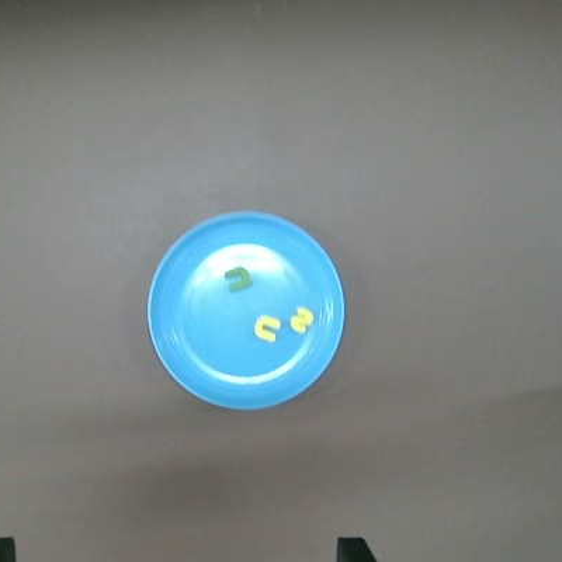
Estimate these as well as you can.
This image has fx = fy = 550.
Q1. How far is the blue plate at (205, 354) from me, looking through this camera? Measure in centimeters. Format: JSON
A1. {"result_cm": 56.8}

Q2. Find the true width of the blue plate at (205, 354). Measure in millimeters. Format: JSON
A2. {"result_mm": 197}

